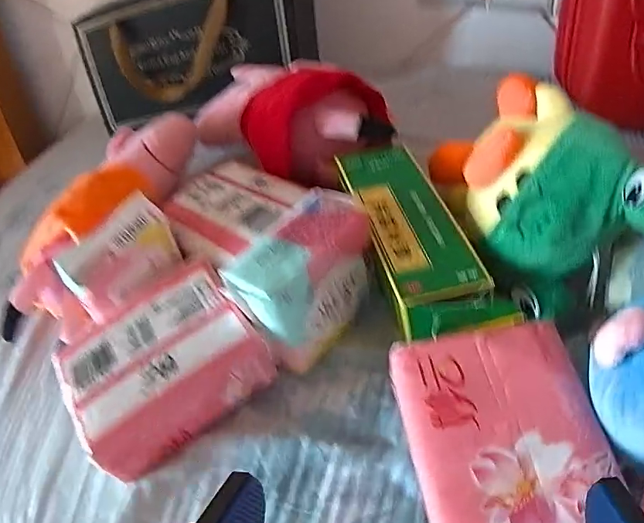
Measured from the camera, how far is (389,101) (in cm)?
50.6

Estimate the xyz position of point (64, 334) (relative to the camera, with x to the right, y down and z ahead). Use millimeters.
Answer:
(-183, 41, 296)

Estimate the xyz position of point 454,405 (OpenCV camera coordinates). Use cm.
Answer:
(5.5, 6.0, 18.7)

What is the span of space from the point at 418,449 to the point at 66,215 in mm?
264

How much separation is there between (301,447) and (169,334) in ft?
0.302

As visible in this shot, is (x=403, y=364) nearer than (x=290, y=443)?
Yes

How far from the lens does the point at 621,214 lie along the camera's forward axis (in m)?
0.218

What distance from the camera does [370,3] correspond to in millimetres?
521

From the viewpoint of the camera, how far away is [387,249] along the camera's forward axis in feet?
0.856

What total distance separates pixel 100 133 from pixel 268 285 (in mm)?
503

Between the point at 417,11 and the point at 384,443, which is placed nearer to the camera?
the point at 384,443

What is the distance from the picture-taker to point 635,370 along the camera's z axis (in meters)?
0.152

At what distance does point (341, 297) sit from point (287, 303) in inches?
1.56

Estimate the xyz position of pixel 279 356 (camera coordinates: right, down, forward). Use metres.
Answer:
(-0.024, 0.051, 0.258)

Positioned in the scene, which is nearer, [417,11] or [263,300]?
[263,300]

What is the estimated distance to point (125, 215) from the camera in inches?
10.91

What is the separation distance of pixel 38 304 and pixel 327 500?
24.2cm

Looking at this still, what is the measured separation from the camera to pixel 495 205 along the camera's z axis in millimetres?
257

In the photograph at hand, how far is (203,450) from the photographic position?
244 millimetres

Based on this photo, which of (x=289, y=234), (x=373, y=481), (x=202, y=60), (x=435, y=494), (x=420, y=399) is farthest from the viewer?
(x=202, y=60)

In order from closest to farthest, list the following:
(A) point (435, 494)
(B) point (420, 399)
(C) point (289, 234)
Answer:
1. (A) point (435, 494)
2. (B) point (420, 399)
3. (C) point (289, 234)

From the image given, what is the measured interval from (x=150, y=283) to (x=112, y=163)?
0.135m

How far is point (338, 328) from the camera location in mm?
272
